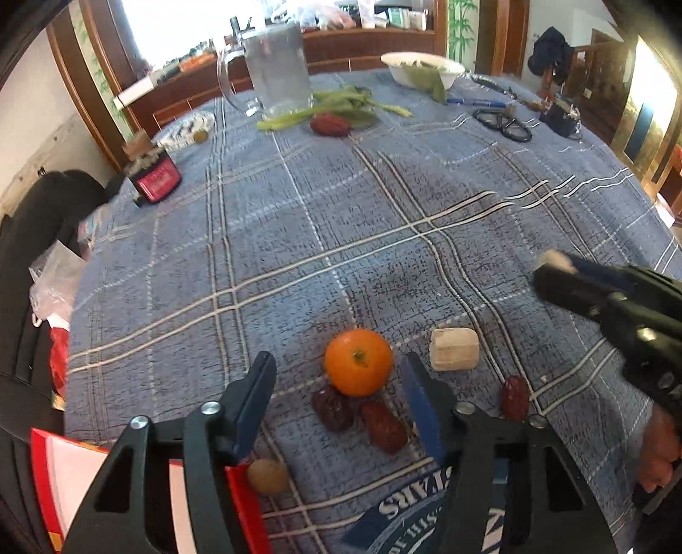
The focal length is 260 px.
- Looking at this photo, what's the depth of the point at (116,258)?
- Approx. 211mm.
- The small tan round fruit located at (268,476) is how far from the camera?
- Approx. 104mm.
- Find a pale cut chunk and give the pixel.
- (454,349)
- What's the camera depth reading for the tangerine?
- Approx. 119mm.
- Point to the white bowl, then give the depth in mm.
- (399,74), 321mm
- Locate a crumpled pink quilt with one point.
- No crumpled pink quilt in this image.
